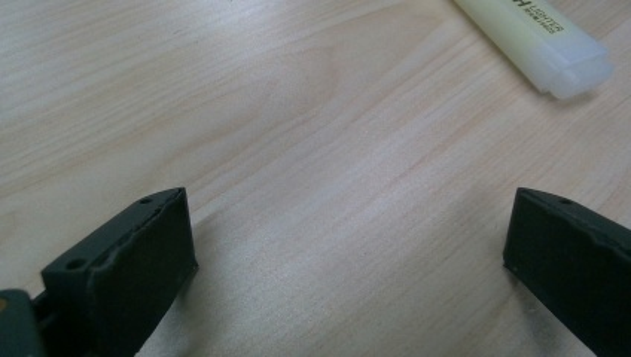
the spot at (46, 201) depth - 10.8 cm
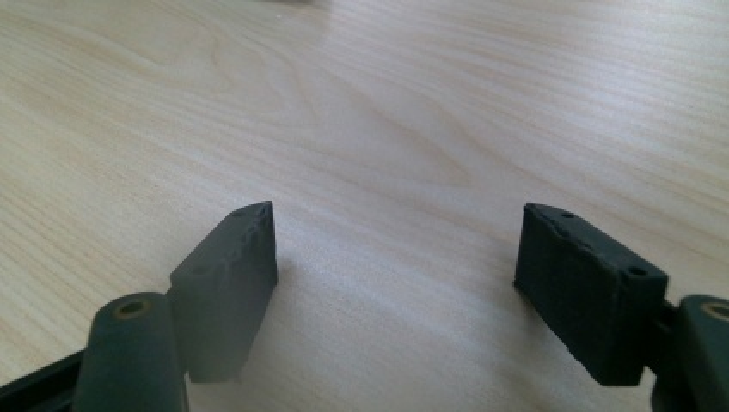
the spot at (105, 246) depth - 11.2 cm
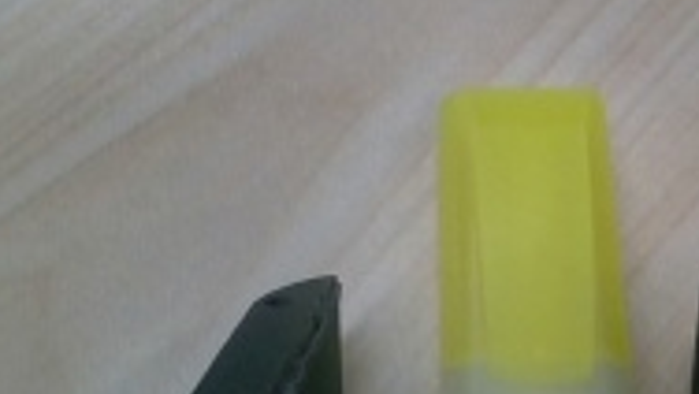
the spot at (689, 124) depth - 12.5 cm
